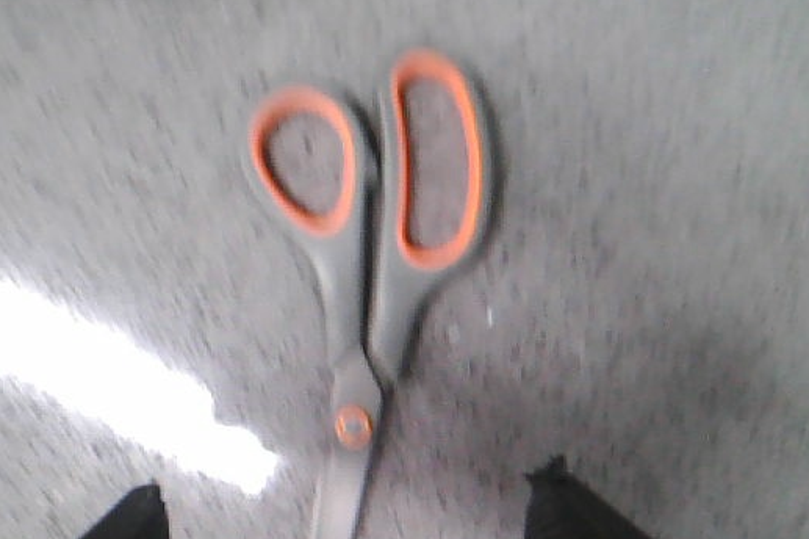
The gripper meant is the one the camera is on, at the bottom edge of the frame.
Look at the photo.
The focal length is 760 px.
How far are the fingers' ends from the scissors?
11.8 cm
